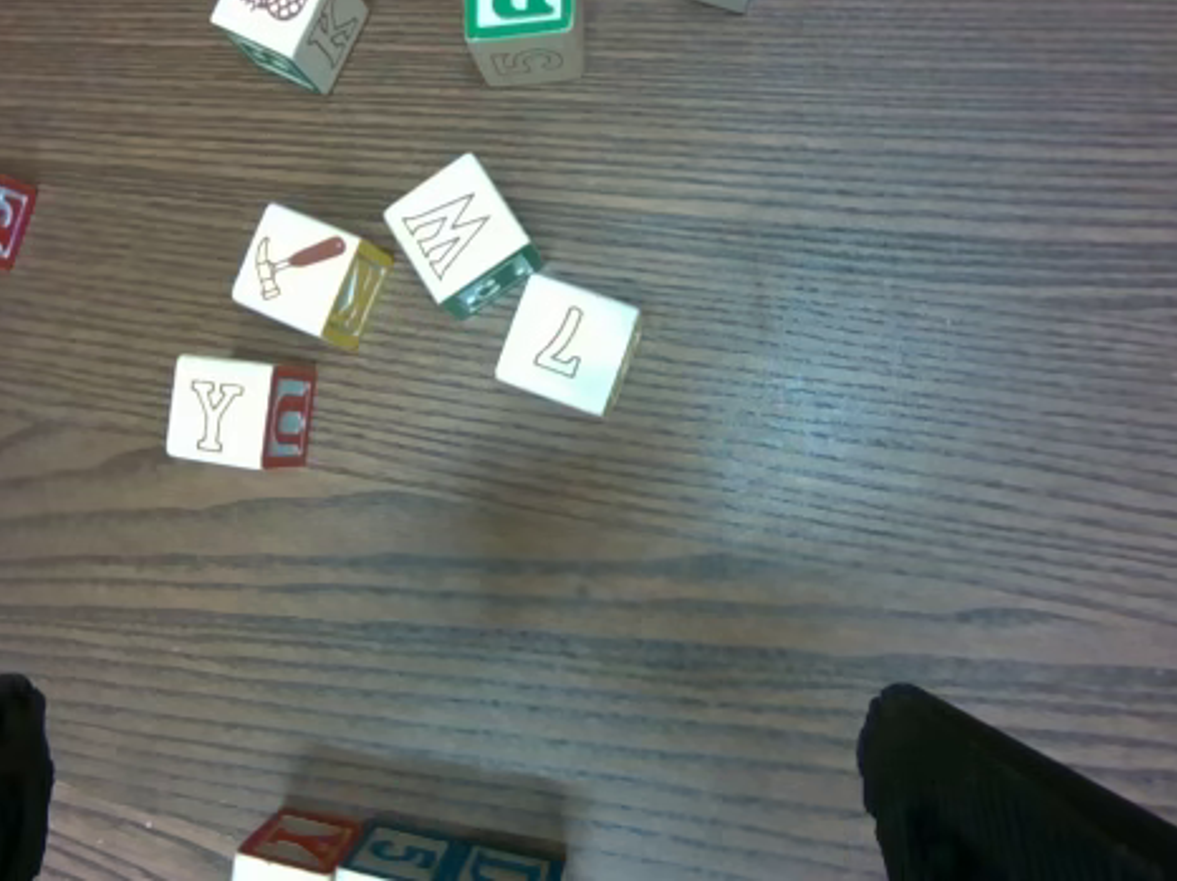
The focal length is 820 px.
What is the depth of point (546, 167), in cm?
24.4
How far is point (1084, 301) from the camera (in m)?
0.21
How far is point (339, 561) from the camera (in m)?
0.26
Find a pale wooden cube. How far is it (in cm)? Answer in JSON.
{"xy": [291, 13], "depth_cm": 23.2}
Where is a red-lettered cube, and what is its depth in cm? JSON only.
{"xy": [304, 844], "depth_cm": 23.5}
